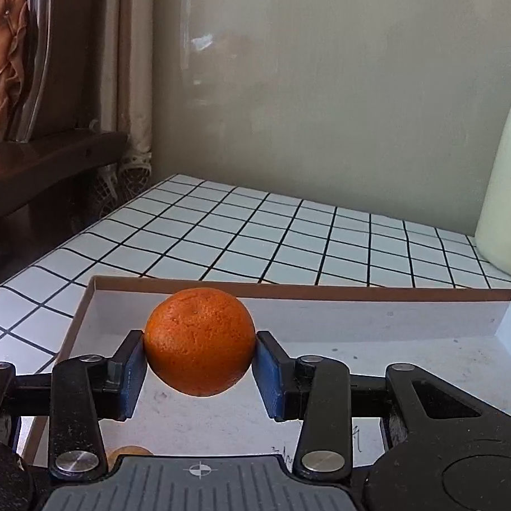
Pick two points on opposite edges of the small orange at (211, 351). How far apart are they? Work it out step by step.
Physical size ≈ 3.7 cm
Endpoints: (162, 302), (239, 379)
Size in pixels = √((239 − 162)² + (379 − 302)²) = 109 px
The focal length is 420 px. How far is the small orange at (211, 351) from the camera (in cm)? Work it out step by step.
Depth = focal length × physical size / size in pixels = 420 × 3.7 / 109 = 14.3 cm
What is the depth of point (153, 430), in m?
0.207
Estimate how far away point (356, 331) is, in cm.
27.5
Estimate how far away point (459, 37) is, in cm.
42.5
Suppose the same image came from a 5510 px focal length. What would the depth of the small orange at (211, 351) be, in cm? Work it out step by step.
Depth = focal length × physical size / size in pixels = 5510 × 3.7 / 109 = 187.0 cm
